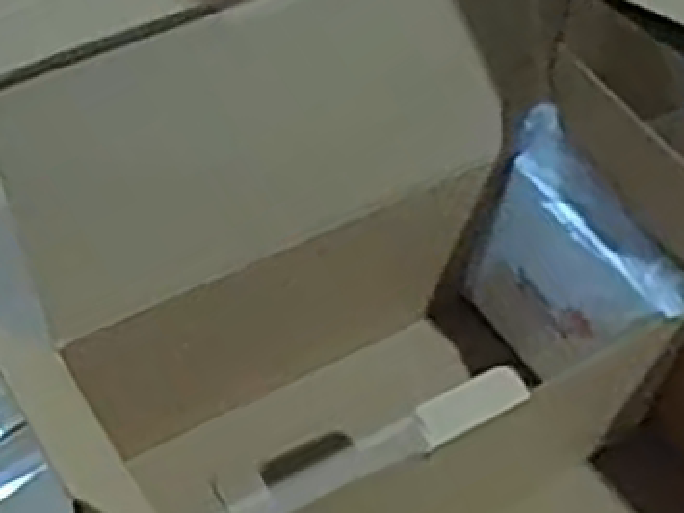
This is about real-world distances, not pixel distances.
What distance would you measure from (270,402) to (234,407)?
1.6 centimetres

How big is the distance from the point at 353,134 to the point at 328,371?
0.390ft

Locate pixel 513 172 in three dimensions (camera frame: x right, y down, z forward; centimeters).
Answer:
(6.5, -3.2, 49.2)

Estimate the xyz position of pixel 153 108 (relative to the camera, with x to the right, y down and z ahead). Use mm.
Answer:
(-61, -48, 408)

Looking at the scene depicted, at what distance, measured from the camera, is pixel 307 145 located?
0.443 meters

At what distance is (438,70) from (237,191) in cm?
8.4

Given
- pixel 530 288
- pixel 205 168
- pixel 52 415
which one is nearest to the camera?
pixel 52 415

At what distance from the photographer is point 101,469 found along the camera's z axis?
40.5 cm

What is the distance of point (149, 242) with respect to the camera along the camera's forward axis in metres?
0.421

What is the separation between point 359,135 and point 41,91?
120mm

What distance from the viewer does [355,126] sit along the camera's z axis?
44.9cm

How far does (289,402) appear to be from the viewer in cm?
52.0

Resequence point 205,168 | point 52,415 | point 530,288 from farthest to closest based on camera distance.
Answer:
point 530,288
point 205,168
point 52,415

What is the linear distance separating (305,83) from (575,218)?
11.2 centimetres

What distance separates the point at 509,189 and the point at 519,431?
0.306 ft

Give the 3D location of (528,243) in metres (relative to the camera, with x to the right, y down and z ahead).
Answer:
(0.072, -0.005, 0.499)

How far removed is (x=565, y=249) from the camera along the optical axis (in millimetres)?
486

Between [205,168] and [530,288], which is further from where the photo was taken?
[530,288]

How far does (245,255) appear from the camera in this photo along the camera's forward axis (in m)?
0.442

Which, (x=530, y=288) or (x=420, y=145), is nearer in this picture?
(x=420, y=145)

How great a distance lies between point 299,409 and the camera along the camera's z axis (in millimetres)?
524

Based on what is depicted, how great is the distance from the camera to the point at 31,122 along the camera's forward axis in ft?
1.251
